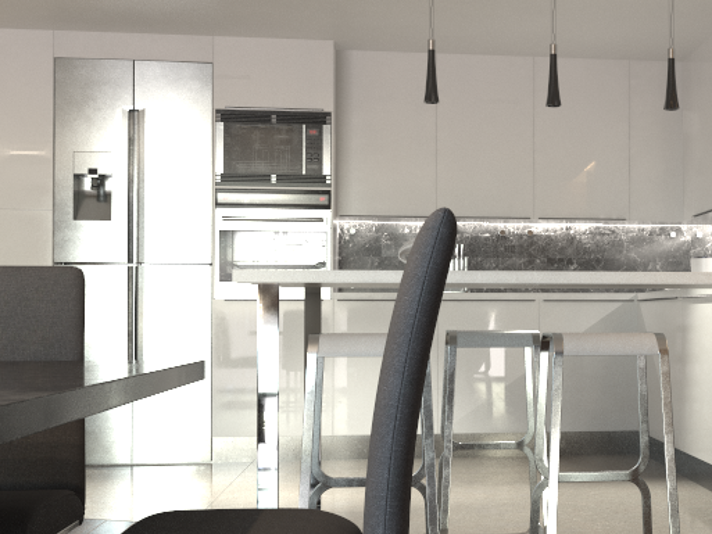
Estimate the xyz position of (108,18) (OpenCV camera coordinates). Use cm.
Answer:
(-132, -137, 717)

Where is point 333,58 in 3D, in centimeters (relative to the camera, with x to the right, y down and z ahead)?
(-12, -124, 747)

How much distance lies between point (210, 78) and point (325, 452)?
230 centimetres

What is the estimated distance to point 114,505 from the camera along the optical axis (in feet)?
19.0

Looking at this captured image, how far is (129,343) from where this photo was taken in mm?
7480

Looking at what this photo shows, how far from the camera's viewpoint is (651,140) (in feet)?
25.0

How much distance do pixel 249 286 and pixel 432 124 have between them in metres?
1.50

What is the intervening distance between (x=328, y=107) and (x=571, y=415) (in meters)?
2.35

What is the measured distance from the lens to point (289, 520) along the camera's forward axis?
221 cm

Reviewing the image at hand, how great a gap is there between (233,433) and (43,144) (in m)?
1.97

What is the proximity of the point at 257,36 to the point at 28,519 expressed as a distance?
5353 mm

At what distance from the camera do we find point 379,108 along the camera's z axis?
7695 millimetres

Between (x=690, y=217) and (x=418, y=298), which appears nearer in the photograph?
(x=418, y=298)

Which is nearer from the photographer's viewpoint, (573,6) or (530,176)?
(573,6)

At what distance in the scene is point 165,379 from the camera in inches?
85.9

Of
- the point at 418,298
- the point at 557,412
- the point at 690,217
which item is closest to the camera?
the point at 418,298

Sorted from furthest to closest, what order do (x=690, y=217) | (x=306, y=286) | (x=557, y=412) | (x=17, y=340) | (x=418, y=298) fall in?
(x=690, y=217), (x=306, y=286), (x=557, y=412), (x=17, y=340), (x=418, y=298)

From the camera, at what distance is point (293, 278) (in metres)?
3.99

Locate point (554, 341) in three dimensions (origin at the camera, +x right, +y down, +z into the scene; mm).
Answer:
(576, 219, 3549)

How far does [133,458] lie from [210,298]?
39.8 inches

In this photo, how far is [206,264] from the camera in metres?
7.57

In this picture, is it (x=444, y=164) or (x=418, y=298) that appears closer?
(x=418, y=298)

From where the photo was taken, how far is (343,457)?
7.40m
